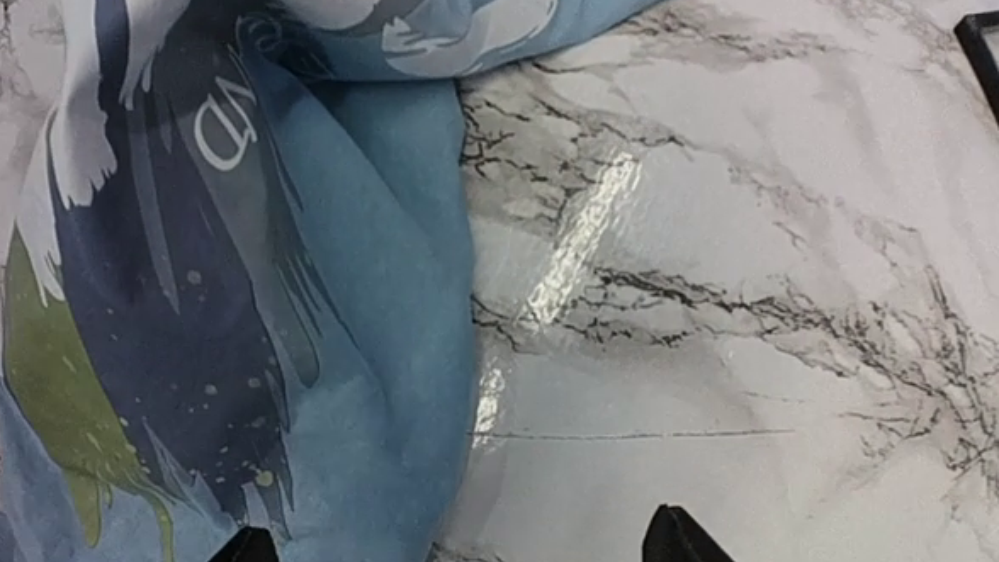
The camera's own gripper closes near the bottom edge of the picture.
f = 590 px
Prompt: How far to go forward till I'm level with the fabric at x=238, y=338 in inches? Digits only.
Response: 1.6

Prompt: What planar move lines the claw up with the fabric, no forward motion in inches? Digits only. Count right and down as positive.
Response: -1.8, -0.8

